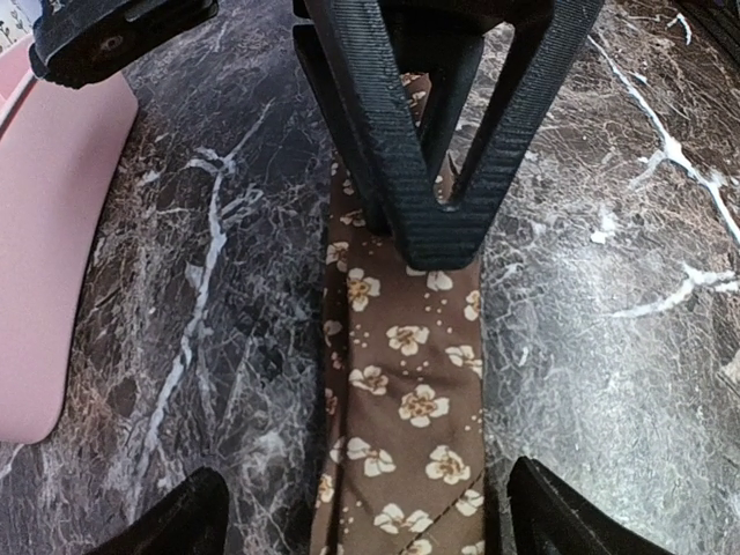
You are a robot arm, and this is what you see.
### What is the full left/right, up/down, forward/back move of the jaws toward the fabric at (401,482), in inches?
right 0.3, then up 0.5, then back 0.3

